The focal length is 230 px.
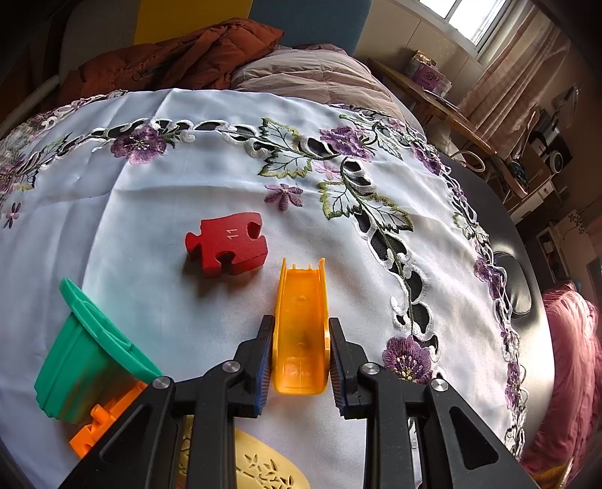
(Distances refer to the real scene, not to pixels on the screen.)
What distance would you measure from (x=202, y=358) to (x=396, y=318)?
12.4 cm

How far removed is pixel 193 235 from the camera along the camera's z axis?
0.118 metres

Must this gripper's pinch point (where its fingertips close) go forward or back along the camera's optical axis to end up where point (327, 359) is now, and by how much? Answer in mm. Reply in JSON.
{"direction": "back", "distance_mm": 36}

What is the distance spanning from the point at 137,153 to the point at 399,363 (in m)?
0.256

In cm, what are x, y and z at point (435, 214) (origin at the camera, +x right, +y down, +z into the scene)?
(15.1, -5.4, 22.1)

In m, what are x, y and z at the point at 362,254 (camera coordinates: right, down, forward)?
(0.045, -0.006, 0.161)

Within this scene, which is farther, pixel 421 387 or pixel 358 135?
pixel 358 135

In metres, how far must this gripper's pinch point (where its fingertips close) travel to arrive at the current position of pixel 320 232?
0.066

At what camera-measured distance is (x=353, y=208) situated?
0.179 meters

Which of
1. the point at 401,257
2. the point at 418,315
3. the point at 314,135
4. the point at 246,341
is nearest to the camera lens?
the point at 246,341

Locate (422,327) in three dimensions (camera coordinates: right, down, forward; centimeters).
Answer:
(9.0, 4.7, 14.9)

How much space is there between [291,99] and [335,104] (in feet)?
0.352

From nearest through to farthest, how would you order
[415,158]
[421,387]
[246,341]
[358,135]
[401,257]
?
[421,387], [246,341], [401,257], [358,135], [415,158]

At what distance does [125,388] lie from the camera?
0.260 feet

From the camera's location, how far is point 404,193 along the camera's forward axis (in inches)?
8.50

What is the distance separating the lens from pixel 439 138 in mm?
684

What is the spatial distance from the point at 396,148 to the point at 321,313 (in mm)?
267

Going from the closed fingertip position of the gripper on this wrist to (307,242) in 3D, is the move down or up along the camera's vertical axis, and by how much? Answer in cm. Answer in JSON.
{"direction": "up", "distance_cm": 5.0}

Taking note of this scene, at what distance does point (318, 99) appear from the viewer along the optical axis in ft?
1.045

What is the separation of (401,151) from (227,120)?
22.5cm

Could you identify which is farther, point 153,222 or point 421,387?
point 153,222

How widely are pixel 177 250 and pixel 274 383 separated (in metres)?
0.092

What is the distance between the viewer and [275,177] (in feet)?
0.561

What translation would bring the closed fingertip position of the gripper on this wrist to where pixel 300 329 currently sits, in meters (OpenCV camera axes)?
(-0.001, -0.006, -0.024)

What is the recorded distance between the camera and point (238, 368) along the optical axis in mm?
75

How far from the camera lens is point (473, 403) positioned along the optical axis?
12.8cm

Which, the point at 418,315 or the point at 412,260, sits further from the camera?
the point at 412,260
